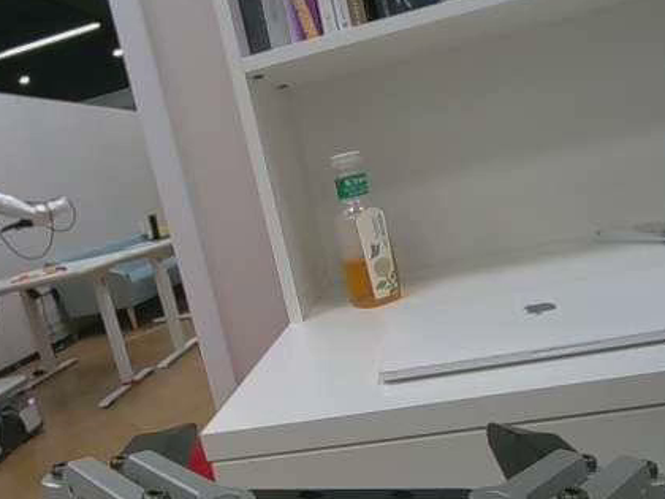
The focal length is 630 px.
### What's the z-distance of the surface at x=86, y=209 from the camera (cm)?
566.3 centimeters from the camera.

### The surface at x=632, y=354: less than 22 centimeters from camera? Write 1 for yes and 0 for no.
0

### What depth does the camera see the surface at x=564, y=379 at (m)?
I'd estimate 0.448 meters.

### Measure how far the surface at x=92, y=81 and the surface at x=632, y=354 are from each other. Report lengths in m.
About 7.278 meters apart.

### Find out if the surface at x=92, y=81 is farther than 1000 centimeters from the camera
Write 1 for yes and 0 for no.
0

